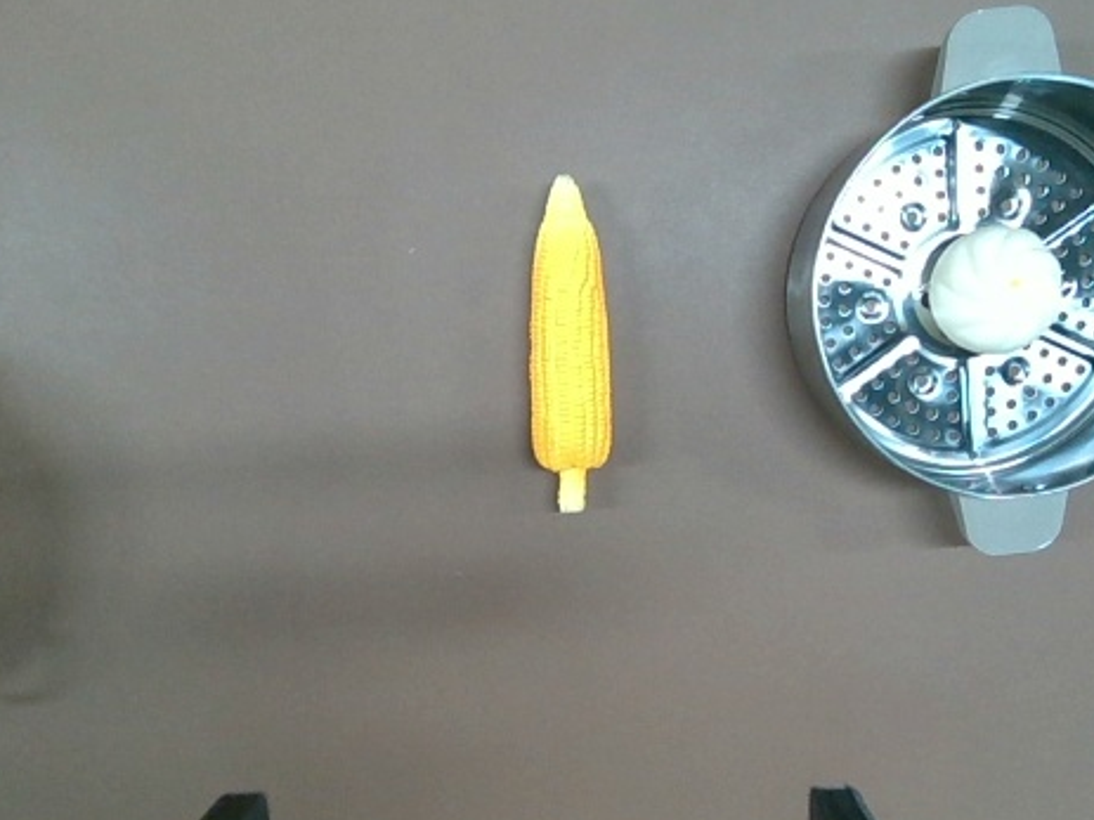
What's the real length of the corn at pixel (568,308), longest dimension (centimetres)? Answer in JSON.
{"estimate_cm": 21.1}
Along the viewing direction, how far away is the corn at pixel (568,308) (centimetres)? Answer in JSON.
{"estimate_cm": 55.9}
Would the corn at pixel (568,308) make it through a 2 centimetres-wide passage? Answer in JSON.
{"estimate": false}
